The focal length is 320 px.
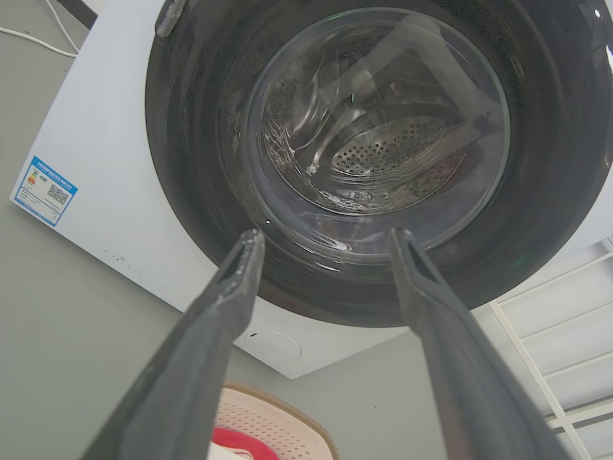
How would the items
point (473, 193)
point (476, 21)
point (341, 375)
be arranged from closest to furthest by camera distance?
1. point (476, 21)
2. point (473, 193)
3. point (341, 375)

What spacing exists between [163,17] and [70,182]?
12.28 inches

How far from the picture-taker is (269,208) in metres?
0.46

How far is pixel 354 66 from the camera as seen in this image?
14.15 inches

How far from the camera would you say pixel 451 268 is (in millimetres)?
418

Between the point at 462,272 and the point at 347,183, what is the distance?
20.1 centimetres

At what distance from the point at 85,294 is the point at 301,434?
437mm

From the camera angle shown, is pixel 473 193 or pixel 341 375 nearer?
pixel 473 193

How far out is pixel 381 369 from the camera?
102.5 cm

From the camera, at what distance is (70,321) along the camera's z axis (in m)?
0.53

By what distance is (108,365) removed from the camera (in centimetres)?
53.6

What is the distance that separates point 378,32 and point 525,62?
0.15 meters

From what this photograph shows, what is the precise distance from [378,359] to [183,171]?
89.6 cm

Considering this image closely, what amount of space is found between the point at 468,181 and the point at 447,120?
0.08 metres

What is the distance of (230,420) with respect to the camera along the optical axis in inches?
20.85

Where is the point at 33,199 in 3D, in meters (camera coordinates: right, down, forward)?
(-0.431, -0.048, 0.524)

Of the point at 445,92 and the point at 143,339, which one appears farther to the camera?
the point at 143,339

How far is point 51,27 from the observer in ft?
2.75

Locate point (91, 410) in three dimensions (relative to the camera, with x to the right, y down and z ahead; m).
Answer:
(-0.313, 0.264, 0.486)

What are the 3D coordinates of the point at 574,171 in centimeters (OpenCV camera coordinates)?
(28.5, -6.2, 30.8)

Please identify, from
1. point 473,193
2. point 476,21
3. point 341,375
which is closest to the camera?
point 476,21

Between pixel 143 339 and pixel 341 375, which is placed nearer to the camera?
pixel 143 339

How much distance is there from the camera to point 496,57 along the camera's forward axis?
28.6cm
